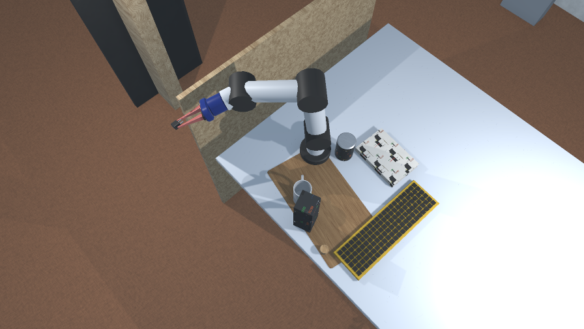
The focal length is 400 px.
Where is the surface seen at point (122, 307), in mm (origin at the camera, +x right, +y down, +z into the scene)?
(-868, 728, 2061)

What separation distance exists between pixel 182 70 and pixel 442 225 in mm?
1912

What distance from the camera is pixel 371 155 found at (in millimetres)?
1608

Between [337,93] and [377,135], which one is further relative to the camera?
[337,93]

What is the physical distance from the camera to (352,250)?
4.753 feet

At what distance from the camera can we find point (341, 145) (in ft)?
5.023

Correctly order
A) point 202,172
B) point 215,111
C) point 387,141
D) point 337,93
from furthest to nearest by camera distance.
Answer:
point 202,172, point 337,93, point 387,141, point 215,111

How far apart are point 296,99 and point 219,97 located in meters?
0.274

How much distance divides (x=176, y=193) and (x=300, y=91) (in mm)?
1360

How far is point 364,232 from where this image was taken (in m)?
1.478

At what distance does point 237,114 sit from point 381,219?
742 millimetres

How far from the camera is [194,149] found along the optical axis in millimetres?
2456

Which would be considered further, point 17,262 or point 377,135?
point 17,262

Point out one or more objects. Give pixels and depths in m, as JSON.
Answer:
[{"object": "book", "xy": [386, 157], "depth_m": 1.605}, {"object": "keyboard", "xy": [385, 230], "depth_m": 1.481}, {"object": "box", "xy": [306, 211], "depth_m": 1.326}, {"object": "can", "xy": [345, 146], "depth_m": 1.529}]

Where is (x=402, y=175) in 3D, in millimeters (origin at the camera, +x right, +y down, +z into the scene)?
(431, 44, 1570)

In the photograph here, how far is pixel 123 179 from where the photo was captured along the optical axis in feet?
7.777

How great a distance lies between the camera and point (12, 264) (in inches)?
84.78

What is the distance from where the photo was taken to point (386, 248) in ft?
4.763
